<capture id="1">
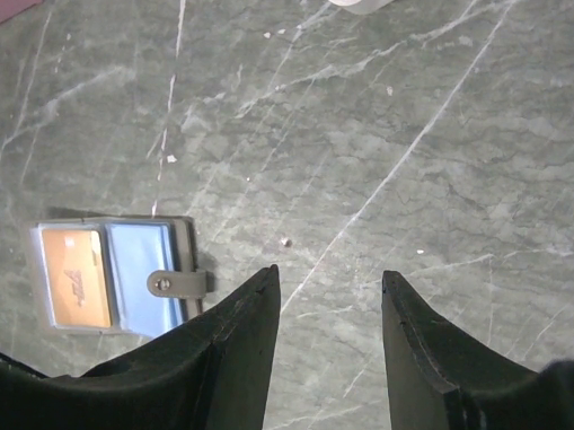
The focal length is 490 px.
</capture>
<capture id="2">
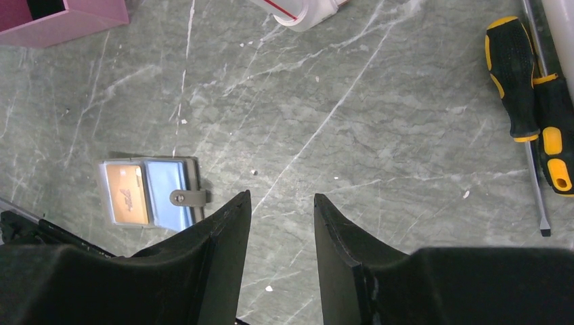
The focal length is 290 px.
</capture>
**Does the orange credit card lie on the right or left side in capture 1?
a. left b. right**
a

